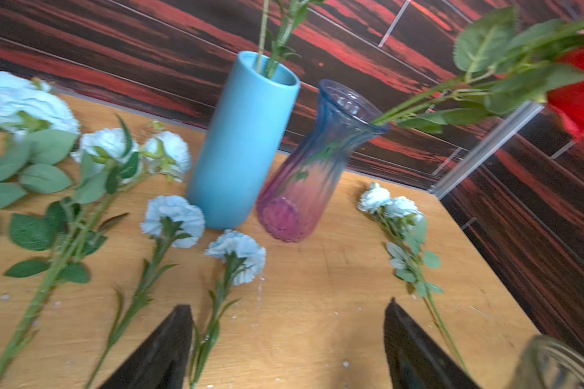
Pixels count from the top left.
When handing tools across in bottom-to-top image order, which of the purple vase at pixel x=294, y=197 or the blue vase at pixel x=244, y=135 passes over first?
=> the purple vase
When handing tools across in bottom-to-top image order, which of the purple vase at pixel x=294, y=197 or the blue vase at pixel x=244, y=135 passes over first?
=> the purple vase
